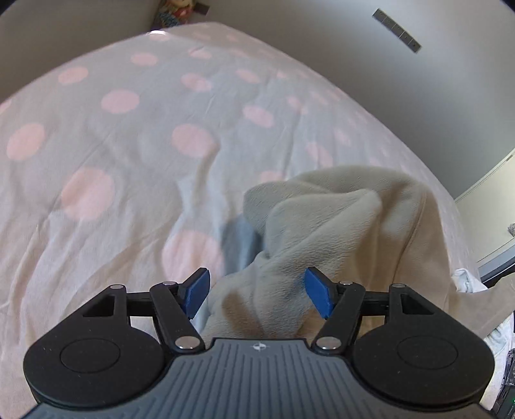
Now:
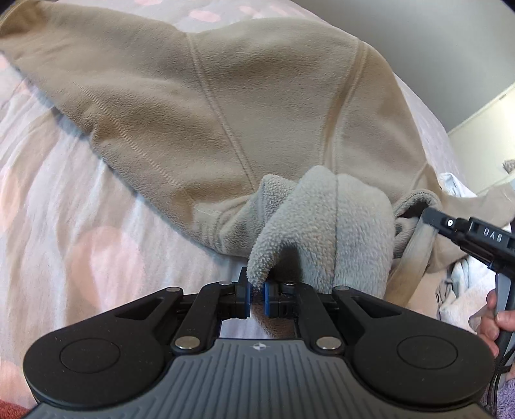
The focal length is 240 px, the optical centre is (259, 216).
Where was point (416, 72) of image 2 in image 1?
[428, 143]
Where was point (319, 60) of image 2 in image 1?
[391, 218]
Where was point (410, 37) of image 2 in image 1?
[426, 107]
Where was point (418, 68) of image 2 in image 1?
[431, 138]
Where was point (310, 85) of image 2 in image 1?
[380, 247]
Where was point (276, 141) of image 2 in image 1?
hidden
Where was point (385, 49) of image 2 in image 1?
[401, 120]
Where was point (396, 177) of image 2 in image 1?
hidden
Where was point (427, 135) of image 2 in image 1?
[445, 225]
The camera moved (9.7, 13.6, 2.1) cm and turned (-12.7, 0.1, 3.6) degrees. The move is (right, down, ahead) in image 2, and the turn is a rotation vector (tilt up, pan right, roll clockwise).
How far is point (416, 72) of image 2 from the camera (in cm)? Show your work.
Same point in image 1: (428, 143)
Lens distortion: too large to triangulate
Depth by eye ~ 142.4 cm
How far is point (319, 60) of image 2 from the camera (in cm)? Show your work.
Same point in image 1: (391, 218)
Lens distortion: too large to triangulate
Depth by eye ~ 26.7 cm
